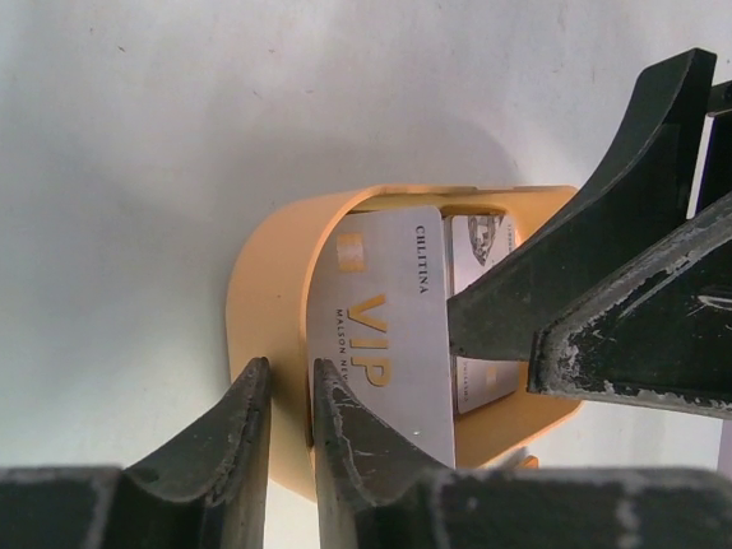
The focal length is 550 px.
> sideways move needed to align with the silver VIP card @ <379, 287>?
Right by 2.4 cm
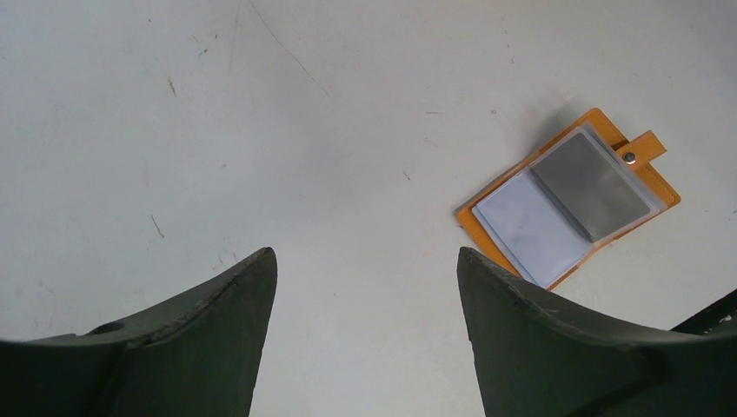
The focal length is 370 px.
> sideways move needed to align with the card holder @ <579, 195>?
Right by 18.3 cm
